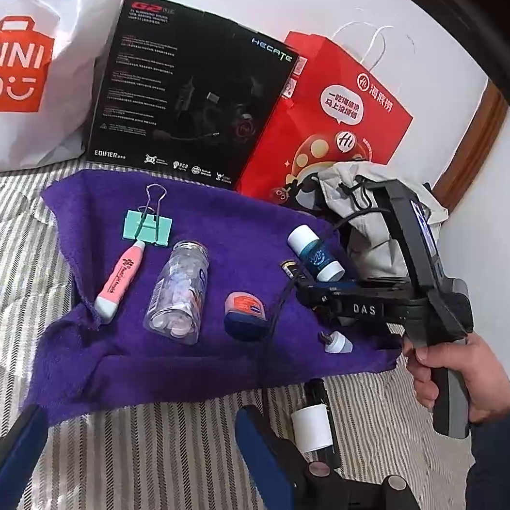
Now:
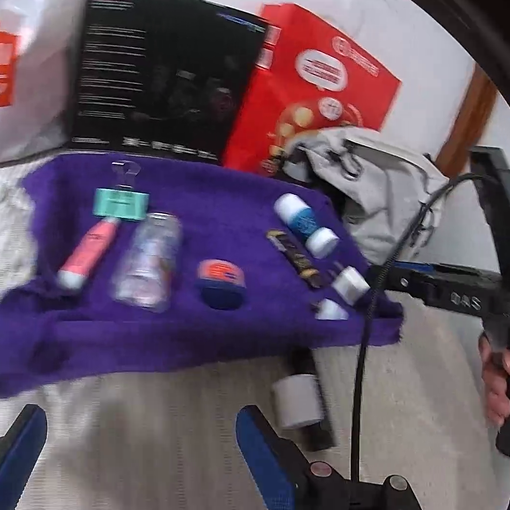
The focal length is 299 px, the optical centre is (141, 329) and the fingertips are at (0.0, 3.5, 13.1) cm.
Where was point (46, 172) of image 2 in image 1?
[72, 187]
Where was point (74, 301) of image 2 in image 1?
[108, 331]
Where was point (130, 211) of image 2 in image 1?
[155, 235]
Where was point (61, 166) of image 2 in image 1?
[87, 181]
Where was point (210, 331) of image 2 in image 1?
[236, 364]
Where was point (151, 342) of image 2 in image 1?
[185, 376]
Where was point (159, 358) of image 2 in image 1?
[191, 391]
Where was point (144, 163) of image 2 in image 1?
[168, 186]
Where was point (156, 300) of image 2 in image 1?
[187, 331]
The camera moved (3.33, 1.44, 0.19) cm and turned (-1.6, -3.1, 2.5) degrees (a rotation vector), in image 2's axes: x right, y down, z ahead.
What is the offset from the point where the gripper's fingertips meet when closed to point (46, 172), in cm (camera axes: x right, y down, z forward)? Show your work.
Match in image 1: (72, 187)
Lens distortion: too large to triangulate
Depth ≈ 23.6 cm
Right of the camera ≈ -8.7 cm
Down from the camera ≈ -14.3 cm
Offset = (right, down, depth) - fingertips = (-8.7, -14.3, 23.6) - (0.0, 3.5, 13.1) = (-8.7, -17.8, 10.5) cm
Between the fingers? no
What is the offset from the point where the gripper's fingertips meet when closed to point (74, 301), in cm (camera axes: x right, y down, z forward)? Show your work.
Match in image 1: (108, 331)
Lens distortion: small
With the camera's turn undone = (108, 331) rotated by (1.6, 3.1, -2.5) degrees = (124, 324)
Parallax in x = 124 - 74 = 50 px
Pixels from centre = 124 - 141 = -17 px
Depth = (focal length · move right - pixels from centre · move ahead) / parallax = (299 · 3.33 - (-17) · 0.19) / 50 = (995.67 - (-3.23)) / 50 = 998.9 / 50 = 20.0 cm
Right of the camera = (x - centre x) · depth / focal length = (74 - 141) · 20.0 / 299 = -4.5 cm
Down from the camera = (y - centre y) · depth / focal length = (301 - 329) · 20.0 / 299 = -1.9 cm
Offset = (right, down, depth) - fingertips = (-4.5, -1.9, 20.0) - (0.0, 3.5, 13.1) = (-4.5, -5.4, 6.9) cm
Between the fingers? no
